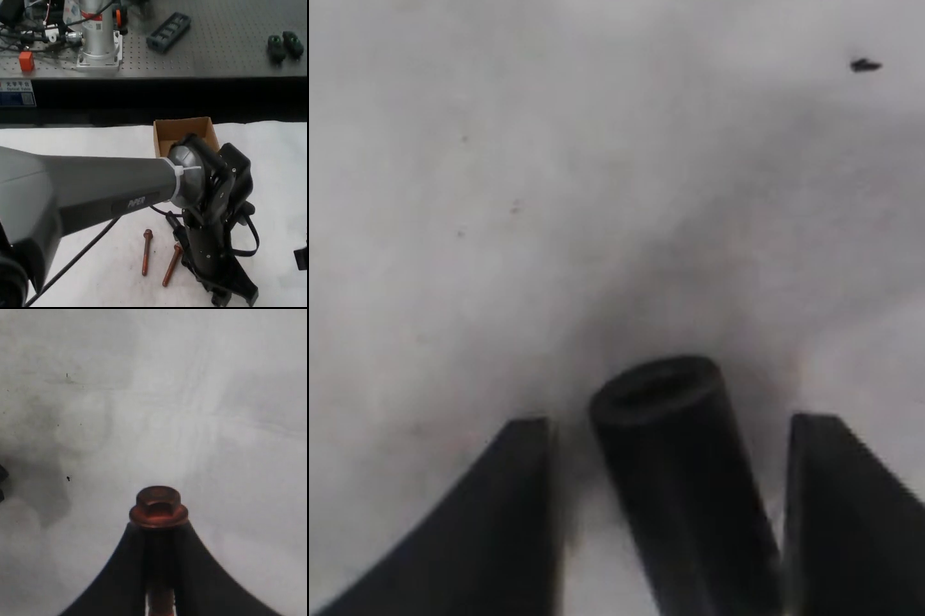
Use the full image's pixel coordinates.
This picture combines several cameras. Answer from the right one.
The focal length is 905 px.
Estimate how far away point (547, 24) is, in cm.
11.8
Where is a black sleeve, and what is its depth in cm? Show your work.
Pixel: (686, 504)
Endpoints: (629, 528), (755, 482)
Size in pixels = sqrt((755 - 629)**2 + (528 - 482)**2) = 134 px
Actual size ~ 1.8 cm
Distance from the camera = focal length * actual size / size in pixels = 905 * 1.8 / 134 = 12.2 cm
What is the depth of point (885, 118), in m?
0.133
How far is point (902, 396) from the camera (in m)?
0.141
